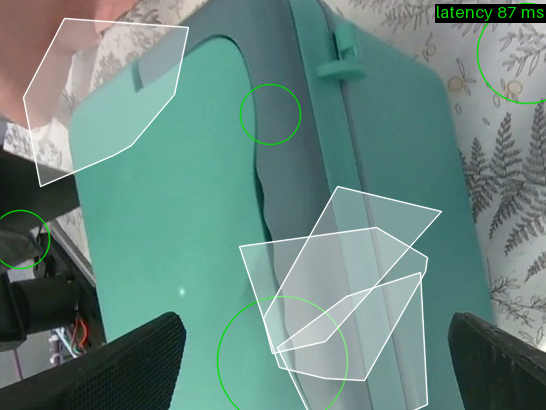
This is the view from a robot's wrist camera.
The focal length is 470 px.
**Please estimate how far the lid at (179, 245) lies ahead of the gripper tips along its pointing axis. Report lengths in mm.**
47

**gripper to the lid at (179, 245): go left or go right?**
left

